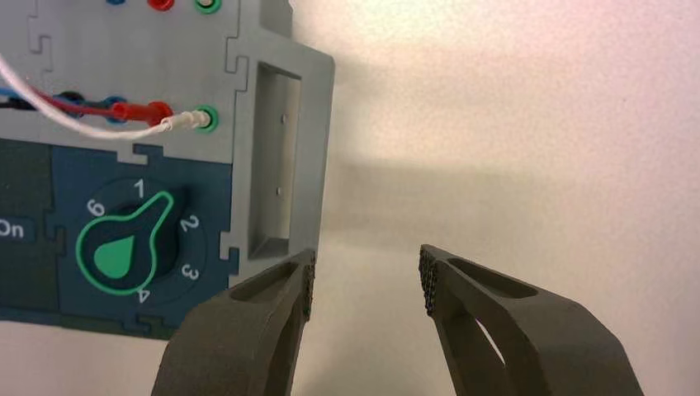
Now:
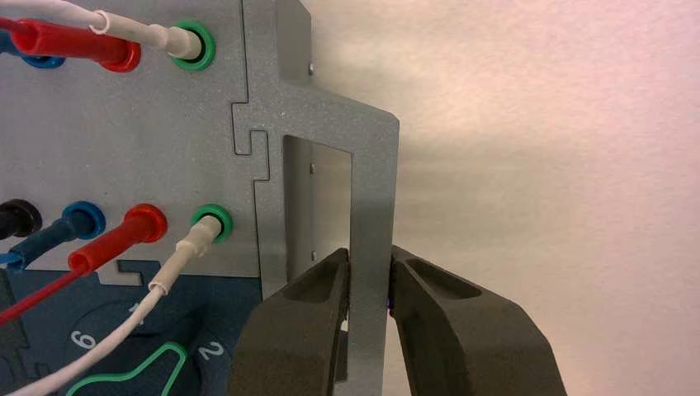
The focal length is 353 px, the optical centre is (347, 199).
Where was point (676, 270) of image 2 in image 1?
[617, 232]
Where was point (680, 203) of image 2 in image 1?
[617, 176]
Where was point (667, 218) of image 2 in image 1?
[608, 188]
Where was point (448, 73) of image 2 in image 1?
[446, 62]
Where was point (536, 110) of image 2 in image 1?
[510, 94]
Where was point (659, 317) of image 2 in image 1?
[605, 273]
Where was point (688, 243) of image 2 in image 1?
[624, 210]
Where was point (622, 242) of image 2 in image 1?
[576, 206]
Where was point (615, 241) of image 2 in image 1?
[570, 204]
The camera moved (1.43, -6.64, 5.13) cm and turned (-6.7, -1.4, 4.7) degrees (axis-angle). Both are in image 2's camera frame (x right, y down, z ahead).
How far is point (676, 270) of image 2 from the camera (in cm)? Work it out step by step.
In image 1: (617, 232)
Lens distortion: small
Corrected for the turn = (617, 232) rotated by (6.7, 1.4, -4.7) degrees = (631, 168)
Disparity in y = 168 - 270 = -102 px
Pixels from centre = 168 - 199 = -31 px
Depth = (focal length × move down - pixels from centre × move ahead) / disparity = (353 × (-6.64) - (-31) × 5.13) / (-102) = (-2343.92 - (-159.03)) / (-102) = -2184.89 / (-102) = 21.4 cm
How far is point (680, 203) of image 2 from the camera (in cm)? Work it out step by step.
In image 1: (617, 176)
Lens distortion: small
Corrected for the turn = (617, 176) rotated by (6.7, 1.4, -4.7) degrees = (632, 110)
Disparity in y = 110 - 203 = -93 px
Pixels from centre = 110 - 199 = -89 px
Depth = (focal length × move down - pixels from centre × move ahead) / disparity = (353 × (-6.64) - (-89) × 5.13) / (-93) = (-2343.92 - (-456.57)) / (-93) = -1887.35 / (-93) = 20.3 cm
